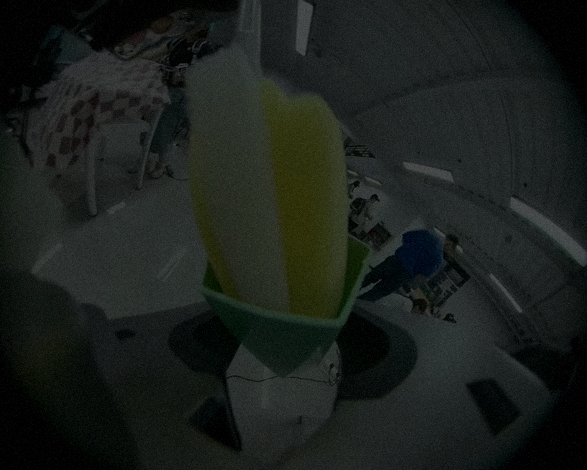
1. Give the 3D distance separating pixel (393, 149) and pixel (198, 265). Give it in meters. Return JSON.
{"value_m": 4.38}
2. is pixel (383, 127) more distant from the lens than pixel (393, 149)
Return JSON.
{"value": false}
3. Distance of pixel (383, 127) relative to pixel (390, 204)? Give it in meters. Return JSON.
{"value_m": 2.84}
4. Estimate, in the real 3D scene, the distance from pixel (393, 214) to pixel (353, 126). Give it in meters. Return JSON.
{"value_m": 3.06}
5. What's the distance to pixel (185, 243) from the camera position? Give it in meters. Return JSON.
{"value_m": 0.92}
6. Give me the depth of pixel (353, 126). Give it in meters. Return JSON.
{"value_m": 3.02}
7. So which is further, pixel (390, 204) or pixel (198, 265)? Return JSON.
{"value": "pixel (390, 204)"}
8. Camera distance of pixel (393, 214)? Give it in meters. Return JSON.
{"value_m": 4.04}
